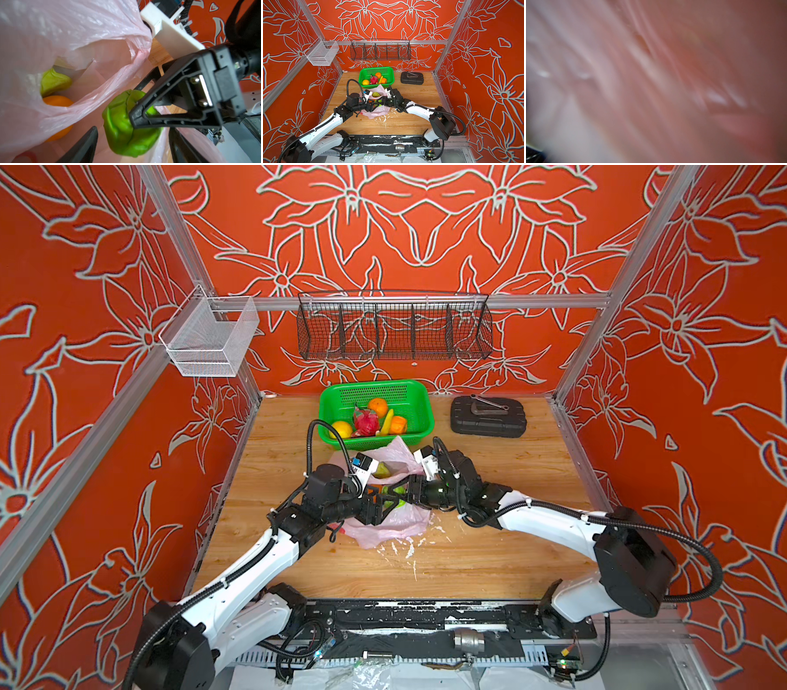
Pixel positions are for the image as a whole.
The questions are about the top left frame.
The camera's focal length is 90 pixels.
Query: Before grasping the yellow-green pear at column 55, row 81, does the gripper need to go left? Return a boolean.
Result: True
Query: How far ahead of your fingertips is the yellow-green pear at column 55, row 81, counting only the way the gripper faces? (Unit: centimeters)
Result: 10.5 centimeters
